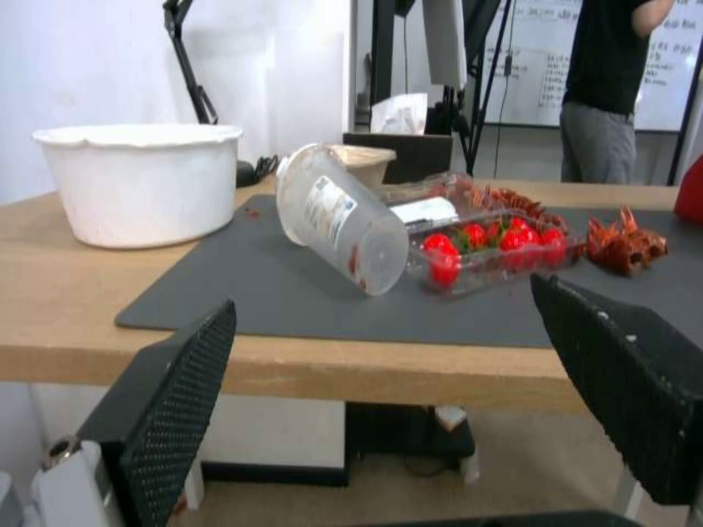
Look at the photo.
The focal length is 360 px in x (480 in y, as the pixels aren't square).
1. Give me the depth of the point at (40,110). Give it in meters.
It's 0.866 m away.
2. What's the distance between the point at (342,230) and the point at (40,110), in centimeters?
Looks like 96.5 cm.
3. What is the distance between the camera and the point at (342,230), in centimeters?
Somewhere near 32.7 cm.
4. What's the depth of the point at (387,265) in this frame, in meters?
It's about 0.332 m away.
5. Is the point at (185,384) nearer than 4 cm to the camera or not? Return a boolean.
False
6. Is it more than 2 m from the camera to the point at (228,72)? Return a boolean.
False
